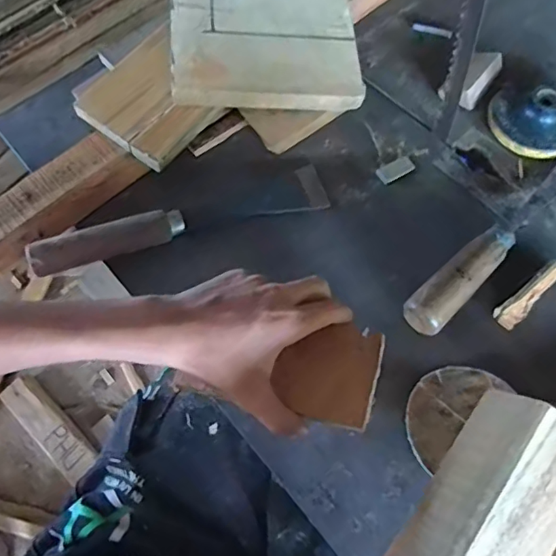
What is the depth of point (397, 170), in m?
0.487
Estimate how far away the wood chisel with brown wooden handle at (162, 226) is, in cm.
45.9
